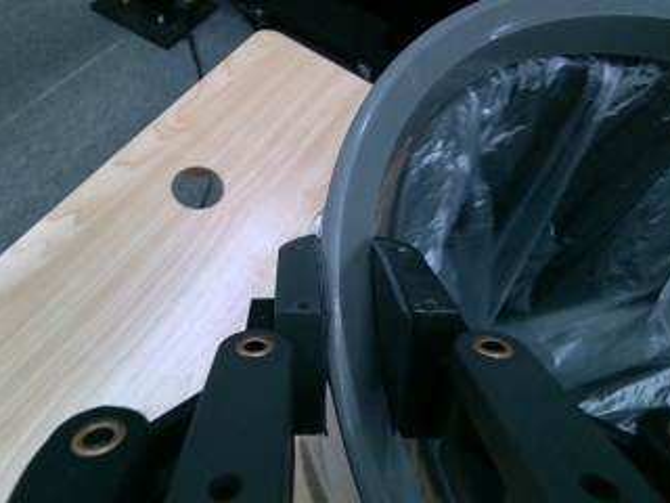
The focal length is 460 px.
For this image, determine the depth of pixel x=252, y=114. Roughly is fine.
19 in
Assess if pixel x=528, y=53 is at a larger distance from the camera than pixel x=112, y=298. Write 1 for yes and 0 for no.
0
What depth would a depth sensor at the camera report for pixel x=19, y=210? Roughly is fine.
41 in
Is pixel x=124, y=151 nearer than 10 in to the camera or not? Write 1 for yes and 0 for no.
0
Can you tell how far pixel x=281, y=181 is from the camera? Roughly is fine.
18 in
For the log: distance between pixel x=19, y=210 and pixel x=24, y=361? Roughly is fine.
35 in
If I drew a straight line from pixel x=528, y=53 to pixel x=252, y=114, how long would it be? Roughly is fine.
15 in
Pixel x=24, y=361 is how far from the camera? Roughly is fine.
13 in
